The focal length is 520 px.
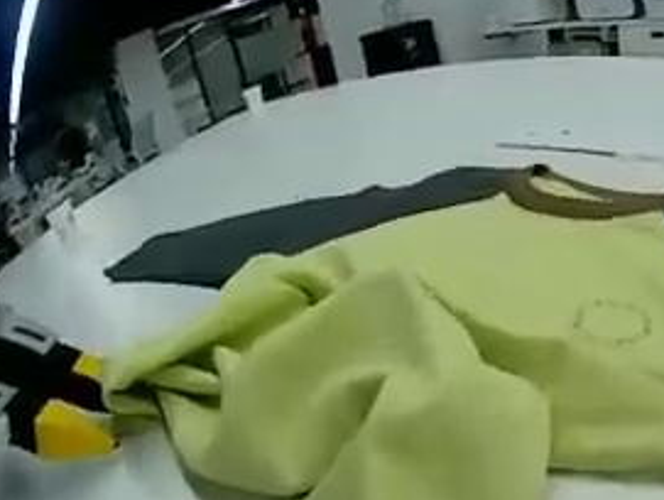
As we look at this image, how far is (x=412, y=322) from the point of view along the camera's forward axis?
151 millimetres

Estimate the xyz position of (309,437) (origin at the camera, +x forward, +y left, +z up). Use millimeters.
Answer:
(155, 9, -57)

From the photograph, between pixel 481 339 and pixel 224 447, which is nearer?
pixel 481 339

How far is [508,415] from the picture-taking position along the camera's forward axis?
0.422ft

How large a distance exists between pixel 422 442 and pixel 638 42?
233.5cm

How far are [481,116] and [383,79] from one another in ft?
2.453

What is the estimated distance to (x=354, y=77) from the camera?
3.229m

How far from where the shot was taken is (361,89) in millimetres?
1232

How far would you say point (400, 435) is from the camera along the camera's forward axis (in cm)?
12.6

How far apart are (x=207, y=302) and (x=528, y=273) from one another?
228mm

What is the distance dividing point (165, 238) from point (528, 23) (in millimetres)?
2329

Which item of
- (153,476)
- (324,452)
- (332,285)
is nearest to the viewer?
(324,452)

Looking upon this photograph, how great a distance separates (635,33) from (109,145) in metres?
5.293

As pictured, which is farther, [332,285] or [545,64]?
[545,64]

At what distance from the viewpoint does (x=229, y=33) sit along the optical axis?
5.930 m

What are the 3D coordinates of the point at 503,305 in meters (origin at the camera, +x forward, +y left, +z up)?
(0.220, -0.076, -0.024)

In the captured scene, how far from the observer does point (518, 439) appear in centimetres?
12.6

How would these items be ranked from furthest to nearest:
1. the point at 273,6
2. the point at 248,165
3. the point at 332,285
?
the point at 273,6 > the point at 248,165 > the point at 332,285

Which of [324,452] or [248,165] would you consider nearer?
[324,452]

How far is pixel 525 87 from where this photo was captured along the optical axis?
72.1 centimetres

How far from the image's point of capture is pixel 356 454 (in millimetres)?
129

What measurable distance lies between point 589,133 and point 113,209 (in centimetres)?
93.7

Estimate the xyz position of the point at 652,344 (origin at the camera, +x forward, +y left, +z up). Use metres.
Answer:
(0.159, -0.115, -0.031)
